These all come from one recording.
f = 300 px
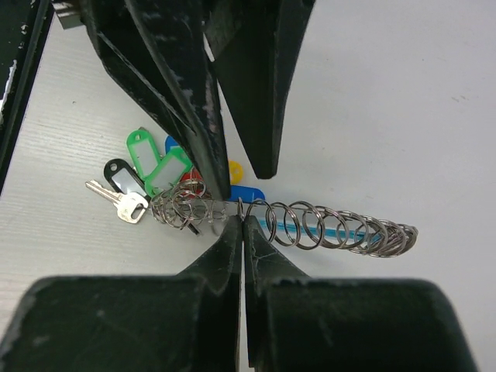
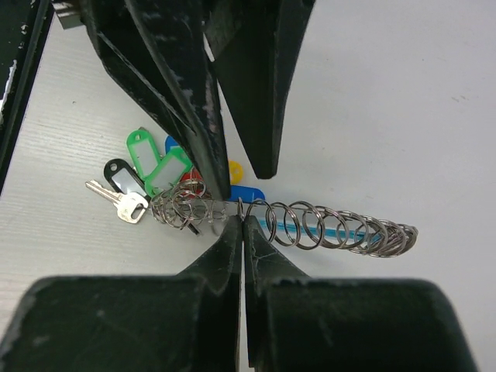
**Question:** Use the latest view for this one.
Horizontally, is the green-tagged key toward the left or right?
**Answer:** Left.

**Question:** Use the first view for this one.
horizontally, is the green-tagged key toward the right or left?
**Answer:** Left.

